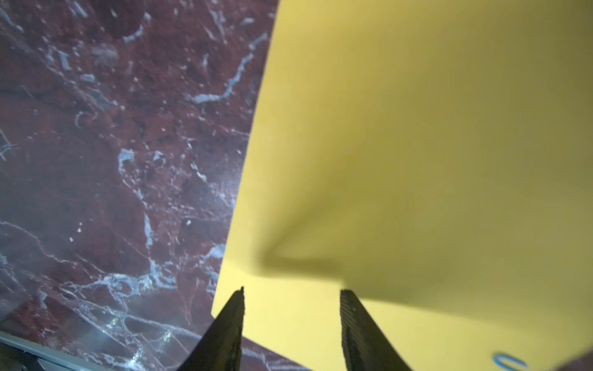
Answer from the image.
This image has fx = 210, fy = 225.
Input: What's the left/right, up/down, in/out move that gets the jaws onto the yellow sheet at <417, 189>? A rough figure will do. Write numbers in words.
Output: right five centimetres, then up five centimetres, then forward zero centimetres
